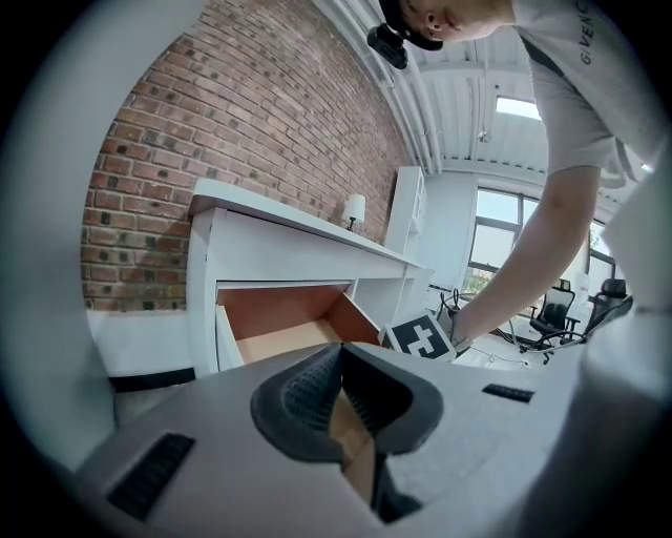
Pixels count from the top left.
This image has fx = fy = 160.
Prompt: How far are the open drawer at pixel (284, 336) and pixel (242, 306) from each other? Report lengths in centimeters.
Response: 13.7 centimeters

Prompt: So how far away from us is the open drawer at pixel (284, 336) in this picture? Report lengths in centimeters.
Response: 30.2 centimeters

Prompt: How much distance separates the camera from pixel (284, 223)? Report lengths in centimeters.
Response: 18.3 centimeters

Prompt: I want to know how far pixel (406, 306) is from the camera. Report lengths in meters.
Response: 1.088 meters

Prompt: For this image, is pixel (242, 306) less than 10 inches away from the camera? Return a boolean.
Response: True

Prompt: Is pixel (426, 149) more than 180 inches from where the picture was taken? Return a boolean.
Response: False

